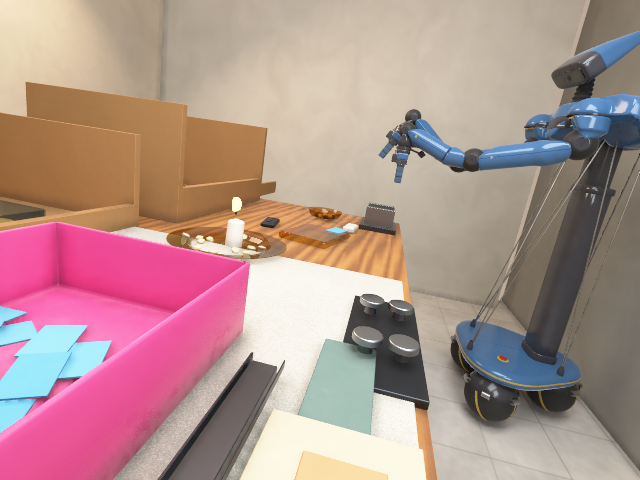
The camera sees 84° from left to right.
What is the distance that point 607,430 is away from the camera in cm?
164.4

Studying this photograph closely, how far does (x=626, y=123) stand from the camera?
127.5 centimetres

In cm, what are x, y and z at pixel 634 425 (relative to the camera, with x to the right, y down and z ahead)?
(133.8, 78.9, 149.9)

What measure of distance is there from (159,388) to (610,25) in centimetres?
320.7

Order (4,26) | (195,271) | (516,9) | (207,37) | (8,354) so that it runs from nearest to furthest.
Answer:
1. (8,354)
2. (195,271)
3. (4,26)
4. (516,9)
5. (207,37)

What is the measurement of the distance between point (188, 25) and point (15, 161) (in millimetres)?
2383

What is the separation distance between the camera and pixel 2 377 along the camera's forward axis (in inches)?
16.52

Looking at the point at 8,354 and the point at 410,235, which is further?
the point at 410,235

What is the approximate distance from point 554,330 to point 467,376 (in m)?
0.444

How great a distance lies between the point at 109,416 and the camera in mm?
301

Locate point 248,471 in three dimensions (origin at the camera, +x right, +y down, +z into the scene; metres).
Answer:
(-0.069, 0.224, 0.341)

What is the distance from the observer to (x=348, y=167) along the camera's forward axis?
9.763ft

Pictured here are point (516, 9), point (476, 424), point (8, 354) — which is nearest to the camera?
point (8, 354)

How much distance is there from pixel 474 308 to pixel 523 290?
39.5 cm

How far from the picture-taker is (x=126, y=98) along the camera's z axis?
4.052ft

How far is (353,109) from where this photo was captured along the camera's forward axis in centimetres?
287.1

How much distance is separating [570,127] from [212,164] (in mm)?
1784

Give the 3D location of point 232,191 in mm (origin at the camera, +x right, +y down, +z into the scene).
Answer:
(-427, -237, 1720)

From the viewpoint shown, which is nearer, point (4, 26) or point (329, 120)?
point (4, 26)

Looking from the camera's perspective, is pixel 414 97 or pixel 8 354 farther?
pixel 414 97

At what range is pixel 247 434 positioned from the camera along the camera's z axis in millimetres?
371

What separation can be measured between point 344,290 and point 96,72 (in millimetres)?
2625

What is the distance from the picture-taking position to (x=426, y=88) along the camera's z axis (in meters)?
2.736
